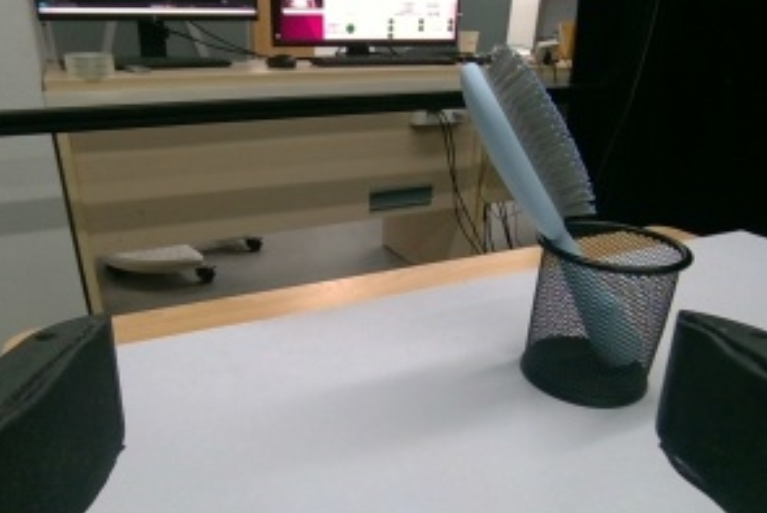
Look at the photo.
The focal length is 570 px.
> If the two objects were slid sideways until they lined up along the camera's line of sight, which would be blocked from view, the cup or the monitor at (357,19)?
the monitor
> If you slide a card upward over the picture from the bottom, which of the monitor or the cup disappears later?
the monitor
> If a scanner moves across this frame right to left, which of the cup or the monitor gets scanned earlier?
the cup
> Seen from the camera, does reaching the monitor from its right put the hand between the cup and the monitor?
yes
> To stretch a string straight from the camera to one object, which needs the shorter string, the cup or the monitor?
the cup
